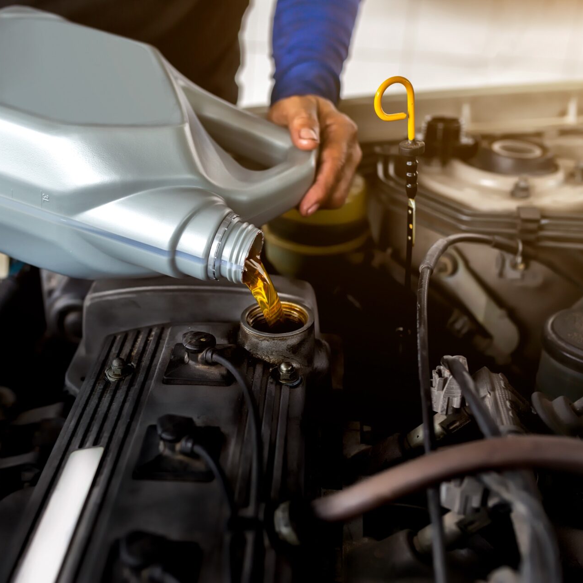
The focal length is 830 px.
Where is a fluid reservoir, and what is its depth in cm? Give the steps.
Position in the image: (319, 236)
Endpoints: (267, 258), (366, 214)
Apparent size = √((366 − 267)² + (258 − 214)²) = 108 px
True size ≈ 9.4 cm
Depth = focal length × true size / apparent size = 830 × 9.4 / 108 = 72.2 cm
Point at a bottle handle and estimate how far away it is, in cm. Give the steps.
Position in the image: (253, 147)
Endpoints: (178, 77), (302, 194)
Apparent size = √((302 − 178)² + (194 − 77)²) = 170 px
True size ≈ 12.3 cm
Depth = focal length × true size / apparent size = 830 × 12.3 / 170 = 60.1 cm
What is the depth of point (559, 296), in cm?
64.1
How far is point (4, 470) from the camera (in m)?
0.536
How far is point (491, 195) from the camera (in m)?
0.692
